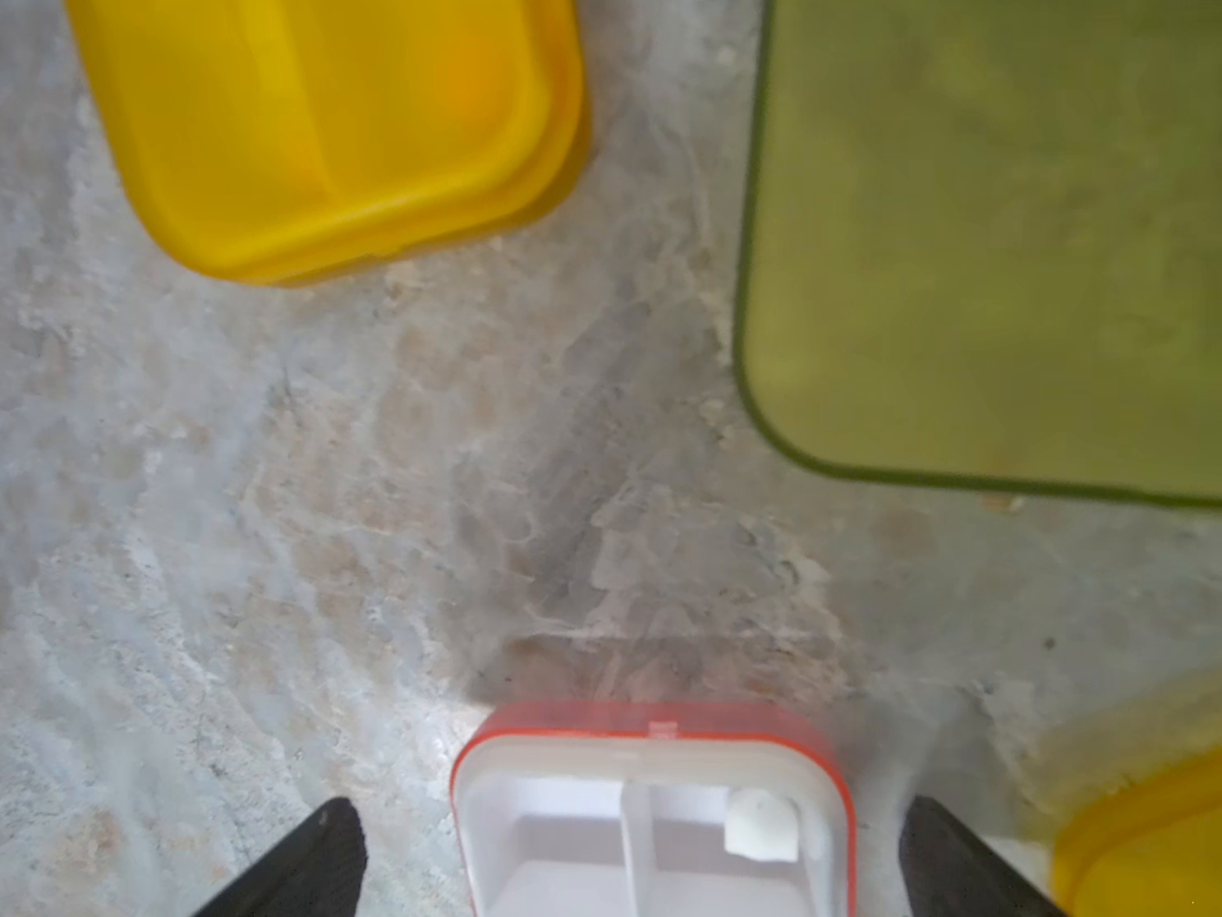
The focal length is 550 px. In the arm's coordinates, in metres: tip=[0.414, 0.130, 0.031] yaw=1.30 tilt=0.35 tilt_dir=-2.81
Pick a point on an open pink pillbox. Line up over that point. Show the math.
Open pink pillbox: pixel (650, 847)
Going straight down, the gripper lands at: (631, 796)
Error right in the picture ≈ 0.003 m
Error up in the picture ≈ -0.013 m
Picture right, in the arm's axes = (cos(yaw), sin(yaw)) = (cos(1.30), sin(1.30)) = (0.267, 0.964)
Picture up, in the arm's axes = (-sin(yaw), cos(yaw)) = (-0.964, 0.267)
Move = error right · picture right + error up · picture up = 0.003 · (0.267, 0.964) + (-0.013) · (-0.964, 0.267) = (0.013, -0.001) m
New position = tip + move = (0.414, 0.130) + (0.013, -0.001) = (0.427, 0.129) m
Length of the move = √(0.013² + (-0.001)²) = 0.013 m
Lined up to begin with (within 0.02 m)? 0.013 < 0.02, so yes
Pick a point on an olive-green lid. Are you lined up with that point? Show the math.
Olive-green lid: pixel (1095, 239)
Going straight down, the gripper lands at: (631, 796)
Error right in the picture ≈ 0.063 m
Error up in the picture ≈ 0.087 m
Picture right, in the arm's axes = (cos(yaw), sin(yaw)) = (cos(1.30), sin(1.30)) = (0.267, 0.964)
Picture up, in the arm's axes = (-sin(yaw), cos(yaw)) = (-0.964, 0.267)
Move = error right · picture right + error up · picture up = 0.063 · (0.267, 0.964) + 0.087 · (-0.964, 0.267) = (-0.067, 0.084) m
New position = tip + move = (0.414, 0.130) + (-0.067, 0.084) = (0.347, 0.214) m
Length of the move = √((-0.067)² + 0.084²) = 0.107 m
Lined up (within 0.02 m)? 0.107 ≥ 0.02, so no
